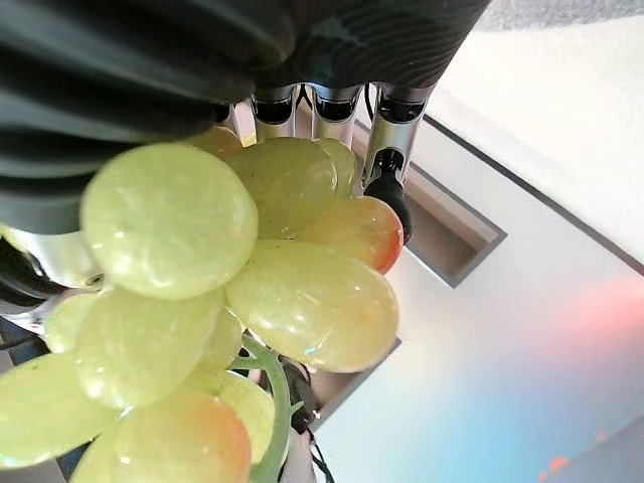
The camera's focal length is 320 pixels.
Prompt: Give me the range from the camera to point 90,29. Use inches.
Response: Approximately 1.4 in.

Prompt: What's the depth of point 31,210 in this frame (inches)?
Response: Approximately 2.3 in.

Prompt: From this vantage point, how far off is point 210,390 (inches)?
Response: Approximately 2.8 in.

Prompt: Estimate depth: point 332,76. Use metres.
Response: Approximately 0.076 m.

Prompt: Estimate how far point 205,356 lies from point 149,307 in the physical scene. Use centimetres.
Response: Approximately 1.9 cm.

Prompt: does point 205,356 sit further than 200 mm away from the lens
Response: No.

